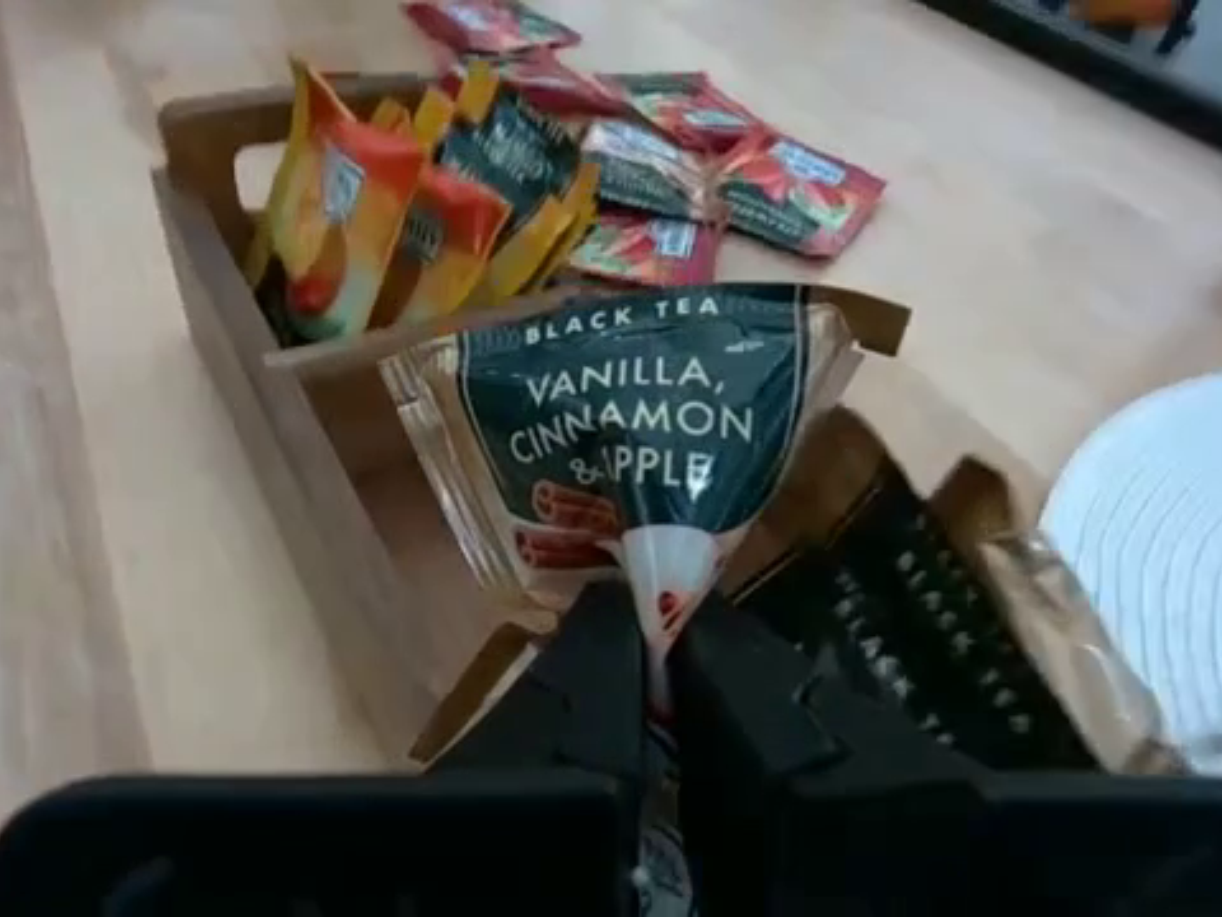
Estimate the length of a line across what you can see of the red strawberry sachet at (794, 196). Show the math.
Real span ≈ 6.4 cm
Endpoints: (716, 163), (862, 225)
Span in pixels = √((862 − 716)² + (225 − 163)²) = 159 px
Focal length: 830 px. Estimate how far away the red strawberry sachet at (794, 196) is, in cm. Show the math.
Depth = focal length × real span / span in pixels = 830 × 6.4 / 159 = 33.4 cm
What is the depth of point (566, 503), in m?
0.104
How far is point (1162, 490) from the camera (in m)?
0.239
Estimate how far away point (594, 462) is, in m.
0.101
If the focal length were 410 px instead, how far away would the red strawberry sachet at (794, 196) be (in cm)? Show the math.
Depth = focal length × real span / span in pixels = 410 × 6.4 / 159 = 16.5 cm
